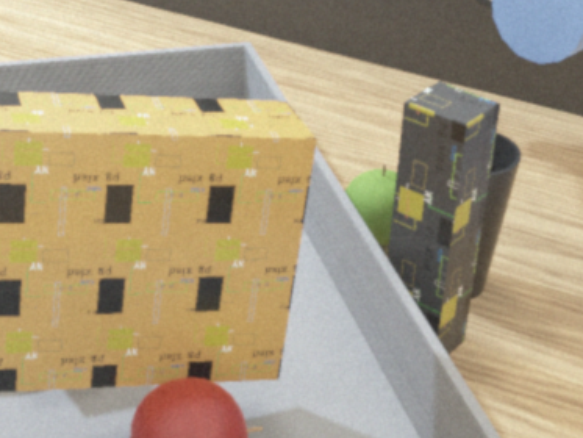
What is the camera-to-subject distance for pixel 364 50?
1220mm

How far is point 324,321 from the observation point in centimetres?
85.2

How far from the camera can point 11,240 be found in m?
0.636

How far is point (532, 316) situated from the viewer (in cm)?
87.2

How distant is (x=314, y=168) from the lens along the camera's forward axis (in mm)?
904
